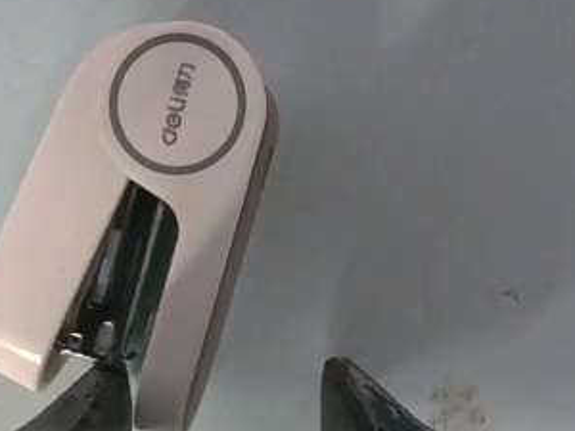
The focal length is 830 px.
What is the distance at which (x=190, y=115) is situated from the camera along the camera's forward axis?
124mm

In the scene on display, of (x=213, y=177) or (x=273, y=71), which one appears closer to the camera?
(x=213, y=177)

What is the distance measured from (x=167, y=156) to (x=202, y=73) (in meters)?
0.013

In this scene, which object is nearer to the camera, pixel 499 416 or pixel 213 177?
pixel 213 177

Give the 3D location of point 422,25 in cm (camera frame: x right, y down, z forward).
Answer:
(2.3, -3.3, 15.0)

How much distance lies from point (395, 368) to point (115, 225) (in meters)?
0.058

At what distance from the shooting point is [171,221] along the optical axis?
132mm

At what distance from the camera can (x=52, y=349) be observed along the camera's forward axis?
127 millimetres

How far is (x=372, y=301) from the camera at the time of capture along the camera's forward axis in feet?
0.494

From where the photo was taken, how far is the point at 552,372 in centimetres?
15.0

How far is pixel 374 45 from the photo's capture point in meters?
0.150

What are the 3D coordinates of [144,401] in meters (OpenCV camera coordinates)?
(-0.022, 0.029, 0.126)

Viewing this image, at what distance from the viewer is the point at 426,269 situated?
0.493 feet

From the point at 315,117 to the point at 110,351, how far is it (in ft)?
0.180

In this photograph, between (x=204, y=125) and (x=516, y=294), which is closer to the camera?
(x=204, y=125)

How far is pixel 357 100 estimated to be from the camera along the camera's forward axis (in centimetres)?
15.0

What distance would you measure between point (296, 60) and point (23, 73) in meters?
0.050

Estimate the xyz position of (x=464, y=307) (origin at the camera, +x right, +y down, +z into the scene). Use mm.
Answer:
(32, 17, 150)

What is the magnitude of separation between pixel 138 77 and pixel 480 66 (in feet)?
0.201

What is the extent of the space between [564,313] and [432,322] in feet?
0.076

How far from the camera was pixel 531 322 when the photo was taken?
0.492 feet
